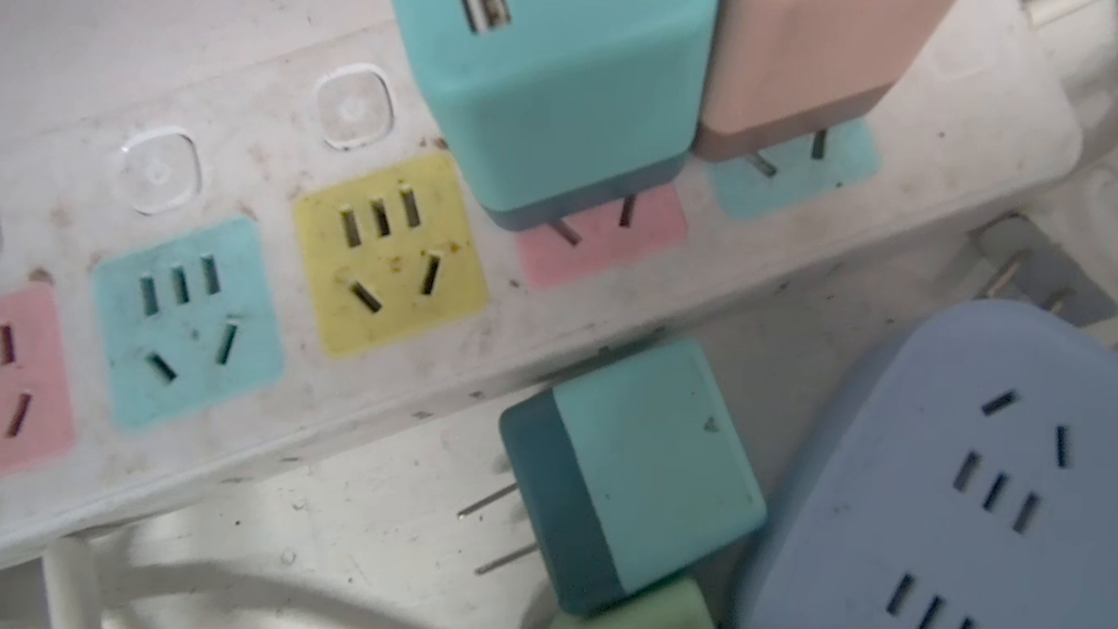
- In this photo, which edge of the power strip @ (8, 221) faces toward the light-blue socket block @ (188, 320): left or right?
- Right.
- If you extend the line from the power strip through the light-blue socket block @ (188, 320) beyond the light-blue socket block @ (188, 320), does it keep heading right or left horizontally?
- Right.
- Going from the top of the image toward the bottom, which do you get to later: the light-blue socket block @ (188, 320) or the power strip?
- The light-blue socket block.
